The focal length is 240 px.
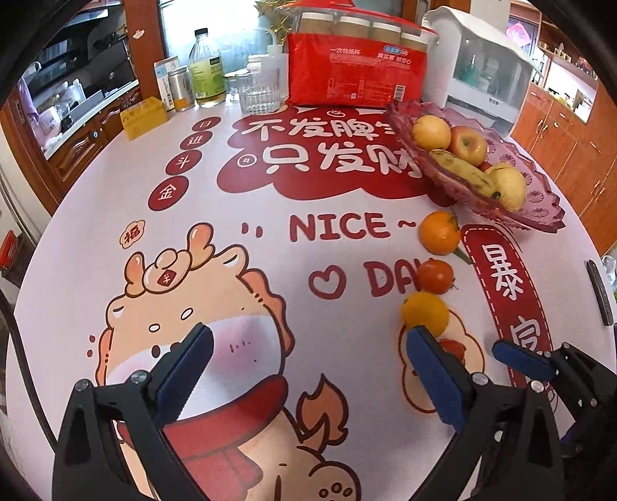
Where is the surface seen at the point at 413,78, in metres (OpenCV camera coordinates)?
(0.215, -0.368, 0.333)

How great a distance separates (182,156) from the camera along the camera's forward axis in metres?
0.292

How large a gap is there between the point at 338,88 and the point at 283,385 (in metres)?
0.457

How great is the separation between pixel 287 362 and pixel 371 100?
46.9cm

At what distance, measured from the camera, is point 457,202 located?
0.801ft

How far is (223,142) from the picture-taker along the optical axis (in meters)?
0.308

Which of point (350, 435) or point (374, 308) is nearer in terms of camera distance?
point (350, 435)

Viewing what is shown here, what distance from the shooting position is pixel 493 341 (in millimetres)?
151

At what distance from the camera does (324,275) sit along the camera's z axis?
7.33 inches

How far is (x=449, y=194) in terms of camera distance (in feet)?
0.674

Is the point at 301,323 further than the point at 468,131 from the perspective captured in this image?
No

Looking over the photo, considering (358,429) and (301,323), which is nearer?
(358,429)

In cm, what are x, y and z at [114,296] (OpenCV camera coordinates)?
(-18.2, 3.4, 16.8)

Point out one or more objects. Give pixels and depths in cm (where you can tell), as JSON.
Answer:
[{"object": "glass", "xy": [258, 94]}, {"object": "white appliance", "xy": [481, 73]}, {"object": "citrus", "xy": [425, 313], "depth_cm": 14.2}, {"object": "remote", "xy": [599, 290]}, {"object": "yellow box", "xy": [143, 117], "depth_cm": 34.3}]

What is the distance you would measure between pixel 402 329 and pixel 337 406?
0.073m

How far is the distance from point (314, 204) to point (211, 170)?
143 mm

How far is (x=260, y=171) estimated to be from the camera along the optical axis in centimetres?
26.2

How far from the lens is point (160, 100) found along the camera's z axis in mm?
410
